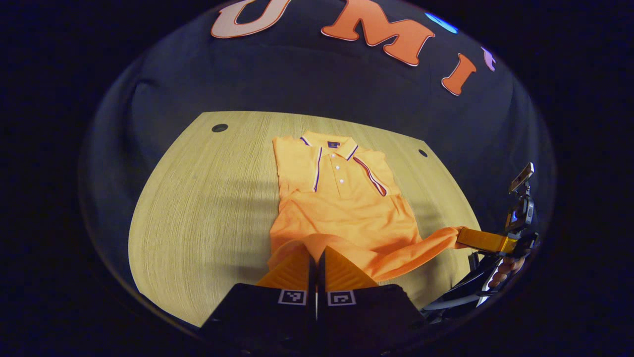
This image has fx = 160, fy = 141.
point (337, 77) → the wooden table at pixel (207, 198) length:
54.4 centimeters.
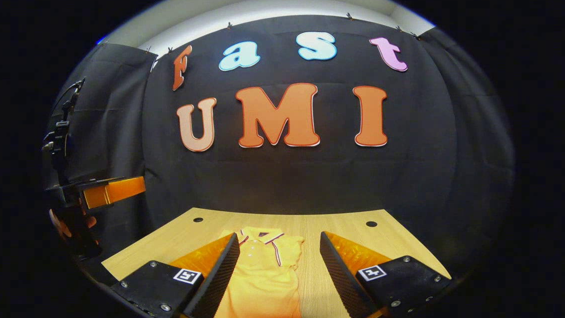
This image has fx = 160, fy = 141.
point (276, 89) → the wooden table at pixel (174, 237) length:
80.7 centimeters.
